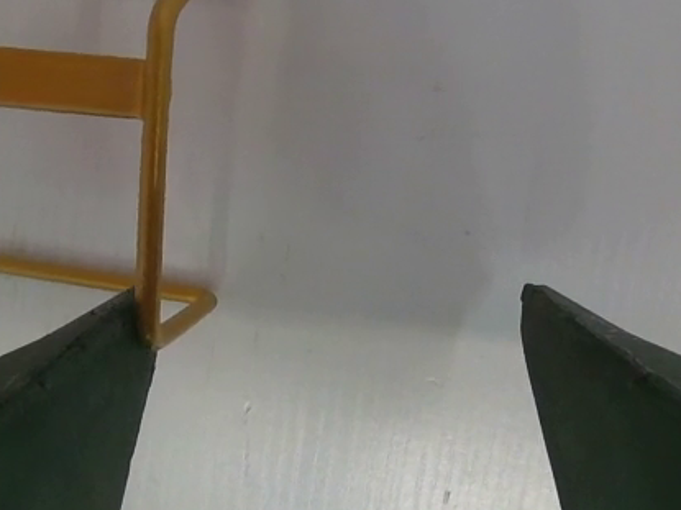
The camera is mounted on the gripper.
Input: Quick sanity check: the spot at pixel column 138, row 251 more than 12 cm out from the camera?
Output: yep
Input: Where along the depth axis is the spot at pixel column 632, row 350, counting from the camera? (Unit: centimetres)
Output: 10.3
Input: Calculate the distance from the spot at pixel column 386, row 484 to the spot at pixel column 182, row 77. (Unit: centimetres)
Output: 12.4
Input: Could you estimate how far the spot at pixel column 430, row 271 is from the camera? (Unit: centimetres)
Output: 16.8
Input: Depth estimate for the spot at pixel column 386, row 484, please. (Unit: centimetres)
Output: 17.9
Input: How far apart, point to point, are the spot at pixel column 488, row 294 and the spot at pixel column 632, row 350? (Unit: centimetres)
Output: 6.5
